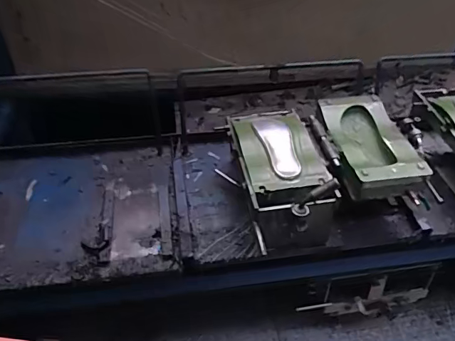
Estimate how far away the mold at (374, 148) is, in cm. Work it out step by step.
Edges: (357, 95), (393, 196)
Real size ≈ 27.7 cm
Apparent size = √((393 − 357)² + (196 − 95)²) = 107 px
Focal length ≈ 420 px
Distance from the camera = focal length × real size / apparent size = 420 × 27.7 / 107 = 108.7 cm
